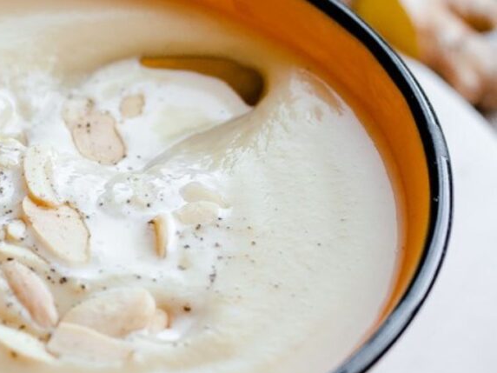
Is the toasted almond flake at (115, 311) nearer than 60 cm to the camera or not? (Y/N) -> Y
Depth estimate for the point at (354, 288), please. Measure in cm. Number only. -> 33.5
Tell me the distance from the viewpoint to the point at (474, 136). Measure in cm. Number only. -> 43.9
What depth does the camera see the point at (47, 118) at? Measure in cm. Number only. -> 37.4
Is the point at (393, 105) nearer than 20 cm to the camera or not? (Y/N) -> N
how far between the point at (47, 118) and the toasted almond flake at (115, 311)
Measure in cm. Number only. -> 6.8
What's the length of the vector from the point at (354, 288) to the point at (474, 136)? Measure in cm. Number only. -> 12.1
